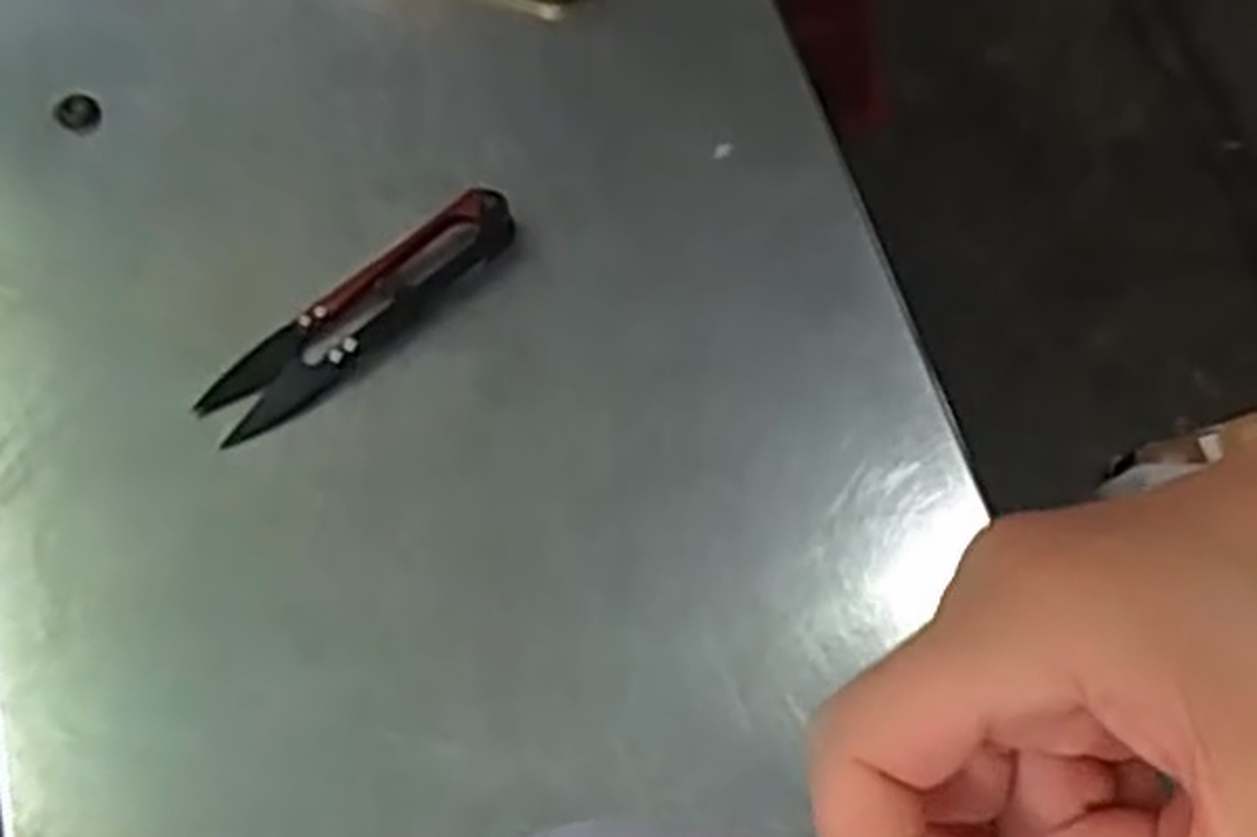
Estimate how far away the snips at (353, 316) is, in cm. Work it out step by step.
Edge pixels: (220, 448), (515, 219)
True span ~ 10.6 cm
Apparent span = sqrt((515 - 220)**2 + (448 - 219)**2) = 373 px
Focal length ~ 1340 px
Depth = focal length * true span / apparent span = 1340 * 10.6 / 373 = 38.1 cm
